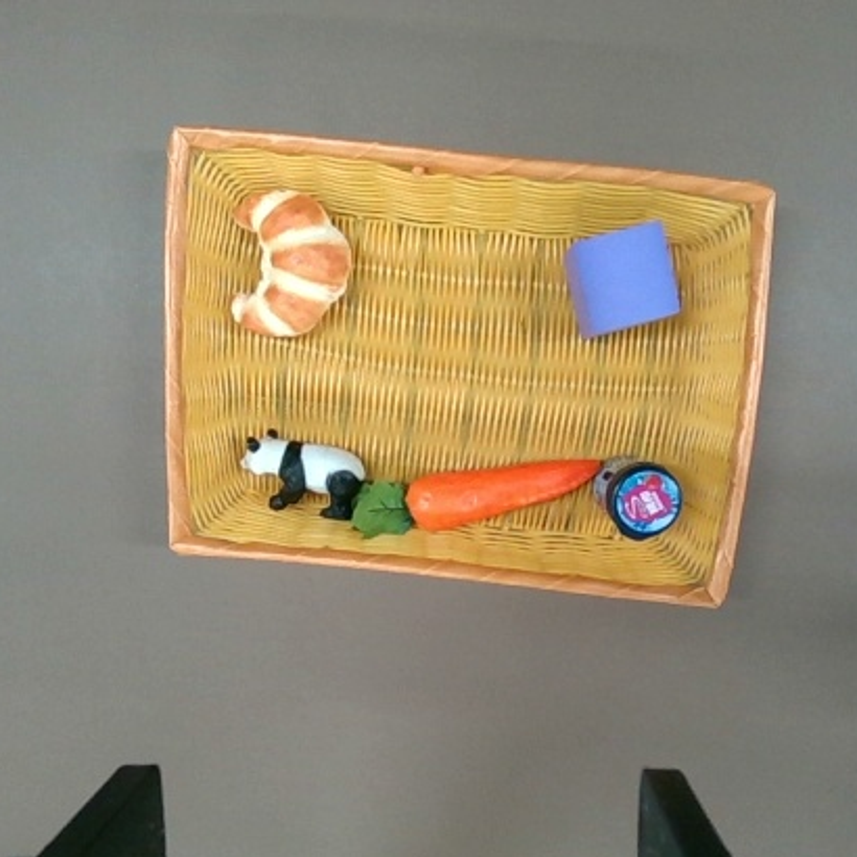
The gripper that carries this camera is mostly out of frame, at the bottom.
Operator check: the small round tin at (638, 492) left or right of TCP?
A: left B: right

B

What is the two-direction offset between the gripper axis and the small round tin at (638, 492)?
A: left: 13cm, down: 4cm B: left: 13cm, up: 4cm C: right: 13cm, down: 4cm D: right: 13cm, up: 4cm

D

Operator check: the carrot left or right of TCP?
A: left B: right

B

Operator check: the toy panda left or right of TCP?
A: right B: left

B

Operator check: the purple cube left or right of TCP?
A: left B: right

B

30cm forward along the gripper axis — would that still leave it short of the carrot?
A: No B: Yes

B

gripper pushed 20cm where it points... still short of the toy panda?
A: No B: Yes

B

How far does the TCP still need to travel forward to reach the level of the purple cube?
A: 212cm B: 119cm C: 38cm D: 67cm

C

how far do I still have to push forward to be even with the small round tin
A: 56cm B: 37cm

B

